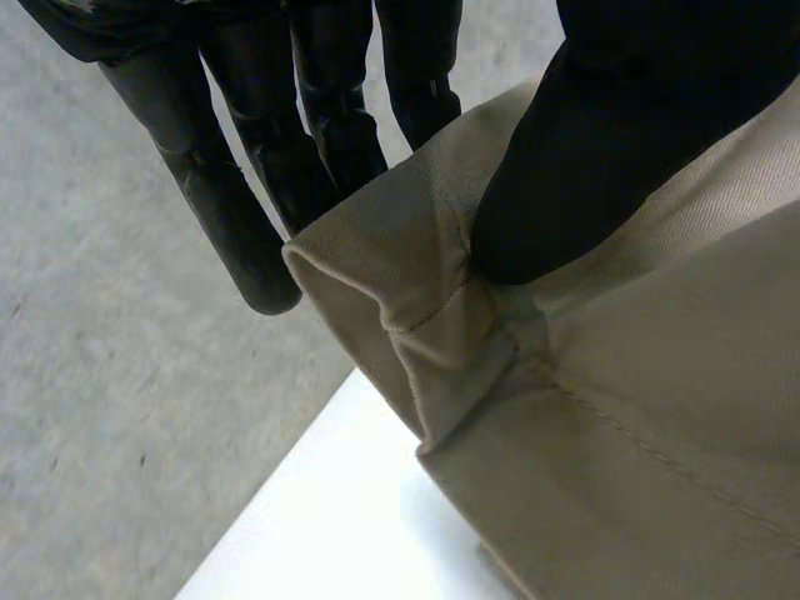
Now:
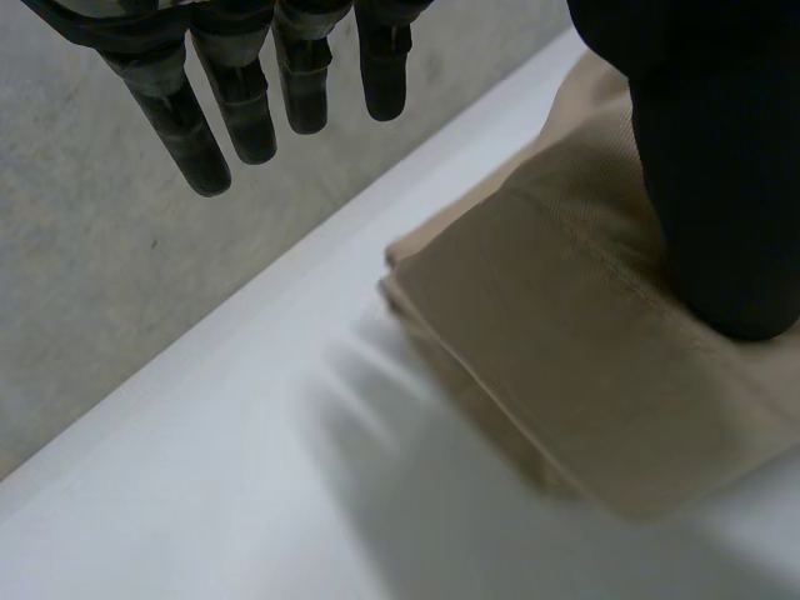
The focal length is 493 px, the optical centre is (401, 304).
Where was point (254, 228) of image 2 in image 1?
[264, 407]
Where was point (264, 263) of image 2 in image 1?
[284, 447]
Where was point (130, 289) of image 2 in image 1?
[118, 528]
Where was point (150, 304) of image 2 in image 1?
[147, 541]
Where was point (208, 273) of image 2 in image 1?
[216, 479]
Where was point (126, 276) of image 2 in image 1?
[111, 512]
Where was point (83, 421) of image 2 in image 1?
out of view
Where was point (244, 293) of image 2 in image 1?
[265, 498]
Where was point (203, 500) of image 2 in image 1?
out of view
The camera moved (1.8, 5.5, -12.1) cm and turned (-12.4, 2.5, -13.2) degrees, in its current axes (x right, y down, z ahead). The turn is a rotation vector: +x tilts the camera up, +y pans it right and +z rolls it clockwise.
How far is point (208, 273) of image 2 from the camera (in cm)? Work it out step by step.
Same point in image 1: (216, 479)
Lens distortion: small
Corrected for the turn = (216, 479) rotated by (12.4, -2.5, 13.2) degrees = (177, 322)
Disparity in y = 322 - 273 = 49 px
Pixels from centre = 322 - 304 = 18 px
Depth = (focal length * move down - pixels from centre * move ahead) / disparity = (493 * 5.5 - 18 * (-12.1)) / 49 = (2711.5 - (-217.8)) / 49 = 2929.3 / 49 = 59.8 cm
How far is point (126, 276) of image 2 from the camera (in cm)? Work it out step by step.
Same point in image 1: (111, 512)
Lens distortion: small
Corrected for the turn = (111, 512) rotated by (12.4, -2.5, 13.2) degrees = (70, 329)
Disparity in x = 70 - 126 = -56 px
Pixels from centre = 70 - 401 = -331 px
Depth = (focal length * move right - pixels from centre * move ahead) / disparity = (493 * 1.8 - (-331) * (-12.1)) / (-56) = (887.4 - 4005.1) / (-56) = -3117.7 / (-56) = 55.7 cm
